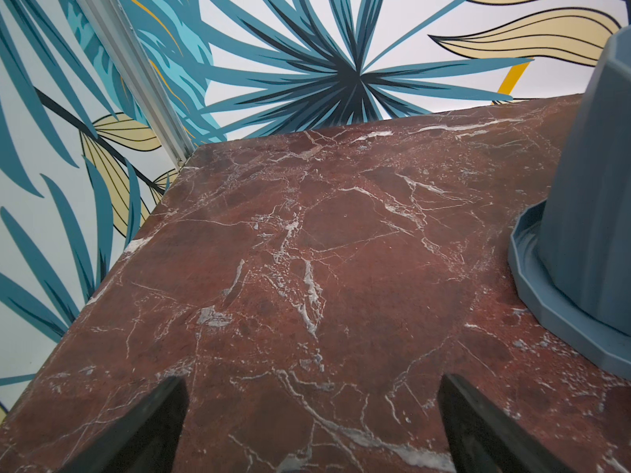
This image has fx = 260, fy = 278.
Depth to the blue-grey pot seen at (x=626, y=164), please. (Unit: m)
The blue-grey pot seen at (x=626, y=164) sits about 0.111m away.
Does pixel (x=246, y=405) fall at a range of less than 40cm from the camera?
Yes.
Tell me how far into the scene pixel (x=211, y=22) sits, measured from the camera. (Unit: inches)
13.7in or so.
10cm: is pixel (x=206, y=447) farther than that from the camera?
Yes.
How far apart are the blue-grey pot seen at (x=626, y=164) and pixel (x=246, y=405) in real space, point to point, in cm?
My estimate is 22.5cm.
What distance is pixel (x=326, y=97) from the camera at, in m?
0.399m from the camera.
